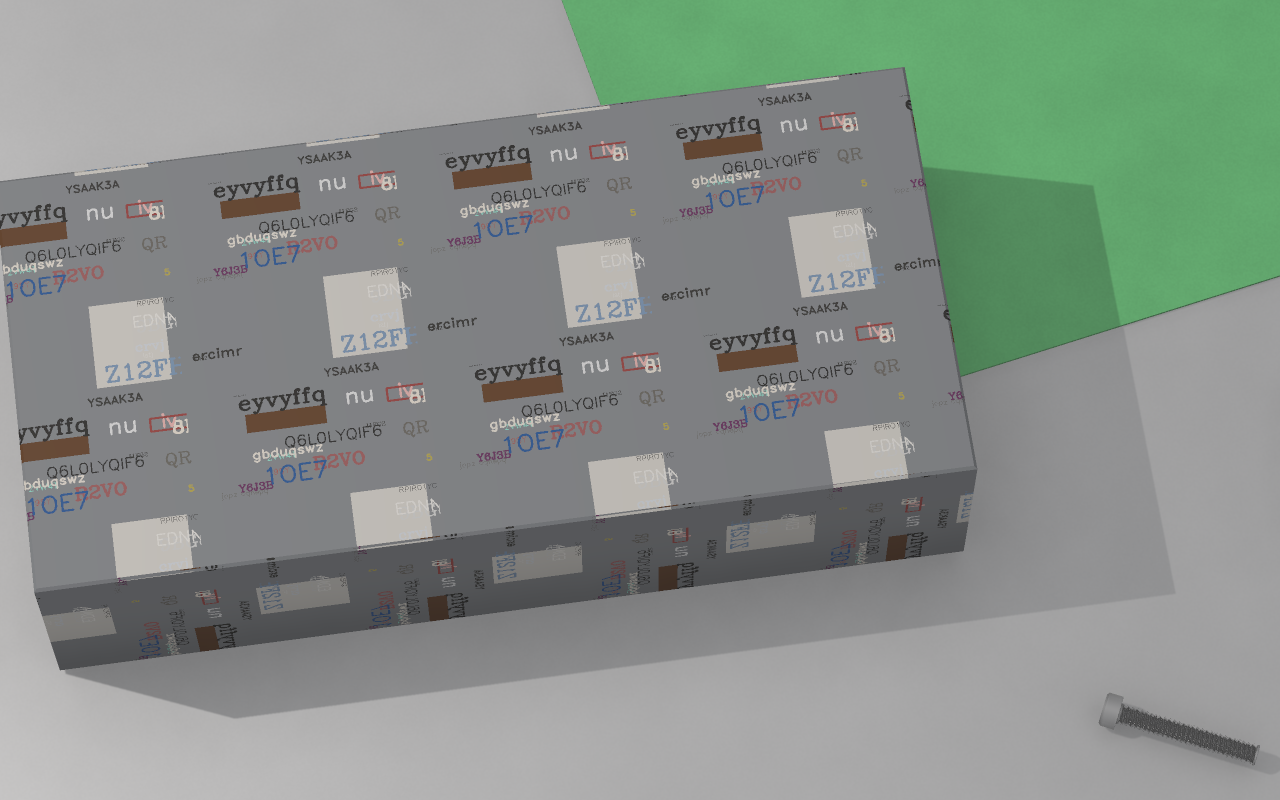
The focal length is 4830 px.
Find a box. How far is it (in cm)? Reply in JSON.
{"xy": [482, 368], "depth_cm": 128.0}
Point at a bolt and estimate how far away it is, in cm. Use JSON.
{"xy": [1173, 729], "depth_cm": 129.9}
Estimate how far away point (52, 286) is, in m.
1.289
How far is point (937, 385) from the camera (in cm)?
127.8
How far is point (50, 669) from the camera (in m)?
1.313
